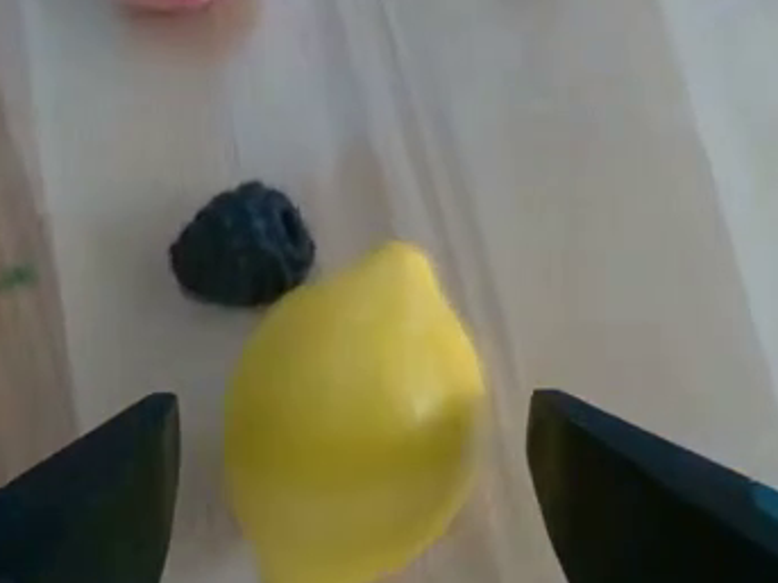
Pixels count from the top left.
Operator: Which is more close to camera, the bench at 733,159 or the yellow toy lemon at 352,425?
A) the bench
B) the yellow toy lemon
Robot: B
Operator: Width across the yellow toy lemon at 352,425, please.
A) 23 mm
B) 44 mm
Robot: B
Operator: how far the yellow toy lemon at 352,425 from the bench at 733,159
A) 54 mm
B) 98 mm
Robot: B
